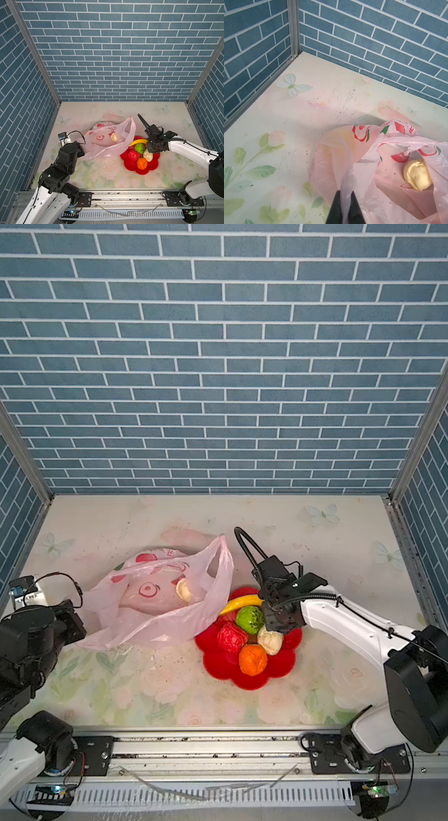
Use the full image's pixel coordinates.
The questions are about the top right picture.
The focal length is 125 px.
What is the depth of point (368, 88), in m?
0.540
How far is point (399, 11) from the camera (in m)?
0.427
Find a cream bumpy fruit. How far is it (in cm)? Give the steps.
Pixel: (418, 175)
Edges: (405, 180), (428, 171)
Span in pixels = √((428 − 405)² + (180 − 171)²) = 25 px
Real span ≈ 5.6 cm
Depth = focal length × real span / span in pixels = 125 × 5.6 / 25 = 28.0 cm
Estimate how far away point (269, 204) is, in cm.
25.2
